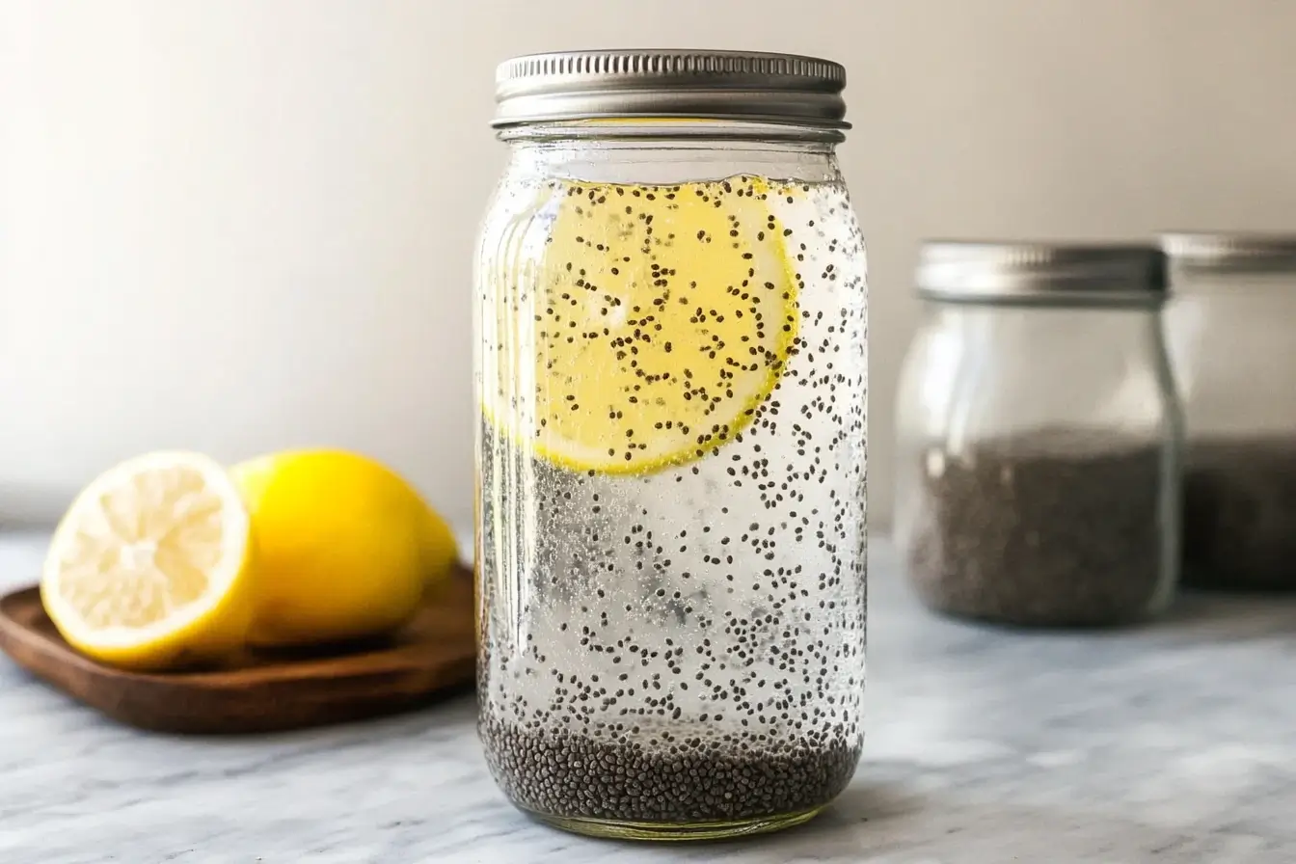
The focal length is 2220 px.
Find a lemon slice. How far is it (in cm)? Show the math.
Position in the image: (636, 321)
Edges: (483, 410), (784, 230)
Span in pixels = sqrt((784 - 483)**2 + (410 - 230)**2) = 351 px
Real span ~ 7.2 cm
Distance = focal length * real span / span in pixels = 2220 * 7.2 / 351 = 45.5 cm
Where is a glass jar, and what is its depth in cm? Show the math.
Position in the image: (670, 447)
Edges: (670, 59), (670, 836)
Span in pixels = 836 - 59 = 777 px
Real span ~ 16.3 cm
Distance = focal length * real span / span in pixels = 2220 * 16.3 / 777 = 46.6 cm
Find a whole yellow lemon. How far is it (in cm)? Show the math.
Position in the image: (337, 546)
Edges: (230, 472), (425, 589)
Span in pixels = sqrt((425 - 230)**2 + (589 - 472)**2) = 227 px
Real span ~ 6.1 cm
Distance = focal length * real span / span in pixels = 2220 * 6.1 / 227 = 59.7 cm
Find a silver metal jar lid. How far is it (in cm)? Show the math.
Position in the image: (670, 89)
Edges: (497, 86), (841, 89)
Span in pixels = sqrt((841 - 497)**2 + (89 - 86)**2) = 344 px
Real span ~ 7.0 cm
Distance = focal length * real span / span in pixels = 2220 * 7.0 / 344 = 45.2 cm
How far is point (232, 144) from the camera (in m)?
0.79
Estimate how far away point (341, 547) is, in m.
0.60
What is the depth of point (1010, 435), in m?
0.67
